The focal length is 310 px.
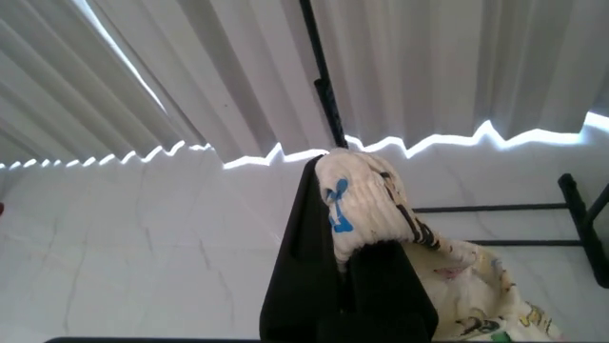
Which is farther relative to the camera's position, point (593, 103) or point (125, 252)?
point (125, 252)

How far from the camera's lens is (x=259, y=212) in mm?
1476

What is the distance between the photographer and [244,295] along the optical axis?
1.25 metres

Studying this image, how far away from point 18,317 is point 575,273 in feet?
7.50

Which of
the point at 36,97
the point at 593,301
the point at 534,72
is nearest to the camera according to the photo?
the point at 593,301

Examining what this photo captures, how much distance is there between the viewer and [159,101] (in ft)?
5.44

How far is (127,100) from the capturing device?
5.508 ft

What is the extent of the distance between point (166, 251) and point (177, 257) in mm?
84

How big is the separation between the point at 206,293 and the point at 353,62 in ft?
3.70

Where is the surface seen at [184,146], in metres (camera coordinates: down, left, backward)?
(-0.162, 0.722, -1.893)

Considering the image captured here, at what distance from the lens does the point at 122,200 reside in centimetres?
176.5

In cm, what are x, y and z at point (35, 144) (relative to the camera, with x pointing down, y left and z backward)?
(-18.6, 174.2, -200.4)

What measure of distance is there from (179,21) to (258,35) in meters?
0.30

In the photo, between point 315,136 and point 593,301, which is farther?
point 315,136

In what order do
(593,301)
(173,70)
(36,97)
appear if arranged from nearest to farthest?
(593,301) → (173,70) → (36,97)

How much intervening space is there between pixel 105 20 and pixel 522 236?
1.84m

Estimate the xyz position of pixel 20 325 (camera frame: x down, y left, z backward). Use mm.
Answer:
(706, 1303, -1423)

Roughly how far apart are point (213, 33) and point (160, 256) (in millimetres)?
1040

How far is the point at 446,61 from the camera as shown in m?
1.14

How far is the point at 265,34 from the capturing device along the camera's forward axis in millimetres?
1168

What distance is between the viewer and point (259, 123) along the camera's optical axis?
155.0 centimetres

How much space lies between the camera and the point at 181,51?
1254 mm
